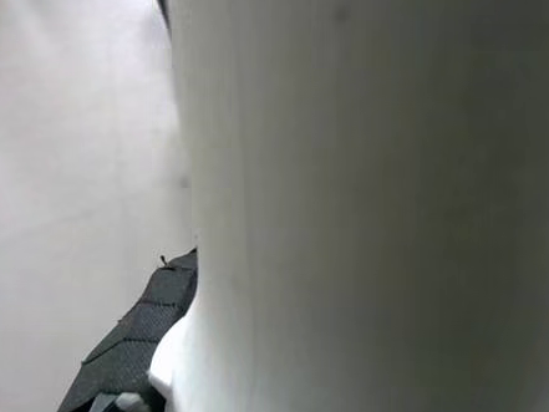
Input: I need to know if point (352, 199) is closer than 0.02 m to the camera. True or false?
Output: false
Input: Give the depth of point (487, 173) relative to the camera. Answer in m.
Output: about 0.050 m
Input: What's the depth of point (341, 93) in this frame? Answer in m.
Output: about 0.049 m
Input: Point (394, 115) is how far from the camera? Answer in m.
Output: about 0.049 m
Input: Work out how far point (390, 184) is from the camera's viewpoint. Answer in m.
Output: about 0.050 m
